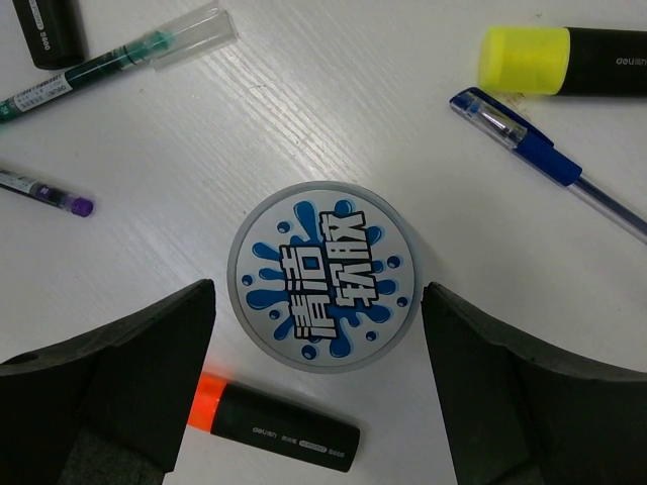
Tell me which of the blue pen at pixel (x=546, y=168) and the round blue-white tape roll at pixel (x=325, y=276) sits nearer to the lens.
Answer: The round blue-white tape roll
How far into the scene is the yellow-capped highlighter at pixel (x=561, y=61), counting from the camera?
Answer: About 16.2 centimeters
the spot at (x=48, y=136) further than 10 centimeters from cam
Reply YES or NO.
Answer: YES
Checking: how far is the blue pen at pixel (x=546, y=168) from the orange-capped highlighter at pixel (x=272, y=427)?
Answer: About 17.8 centimeters
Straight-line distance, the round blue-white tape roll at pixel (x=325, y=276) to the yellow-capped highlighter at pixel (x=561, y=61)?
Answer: About 13.4 centimeters
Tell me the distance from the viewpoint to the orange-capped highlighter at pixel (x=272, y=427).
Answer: About 19.6 centimeters
